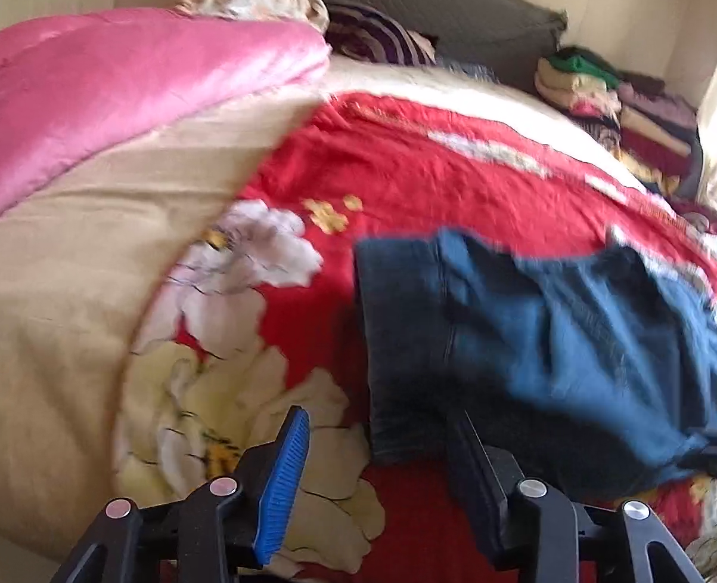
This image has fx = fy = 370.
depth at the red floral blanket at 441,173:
36.9 cm.
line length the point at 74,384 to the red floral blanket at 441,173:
36.9 cm.
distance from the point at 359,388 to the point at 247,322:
7.0 cm.
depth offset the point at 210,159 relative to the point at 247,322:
16.1 cm.
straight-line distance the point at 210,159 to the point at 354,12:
143.1 cm.
